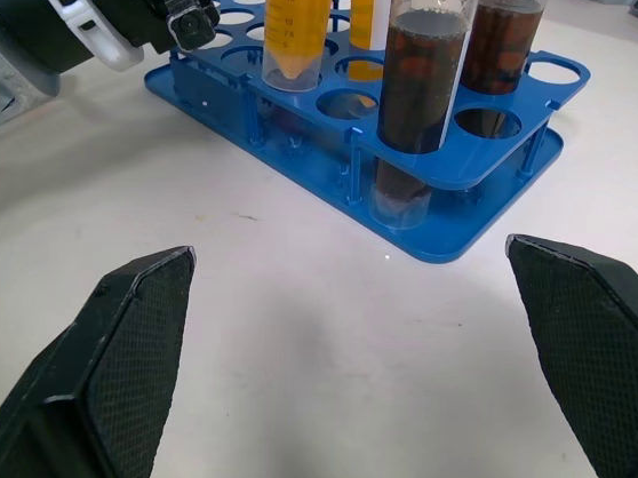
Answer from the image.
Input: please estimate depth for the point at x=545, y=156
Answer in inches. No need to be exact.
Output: Around 10 in.
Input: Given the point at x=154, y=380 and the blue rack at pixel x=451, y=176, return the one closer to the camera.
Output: The point at x=154, y=380.
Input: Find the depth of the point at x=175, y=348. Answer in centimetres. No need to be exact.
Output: Around 9 cm.
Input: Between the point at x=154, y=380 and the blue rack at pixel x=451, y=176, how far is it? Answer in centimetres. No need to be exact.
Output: Around 13 cm.
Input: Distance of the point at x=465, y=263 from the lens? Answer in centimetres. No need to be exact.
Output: Around 20 cm.
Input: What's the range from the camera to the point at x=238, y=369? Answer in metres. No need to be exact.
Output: Around 0.16 m.
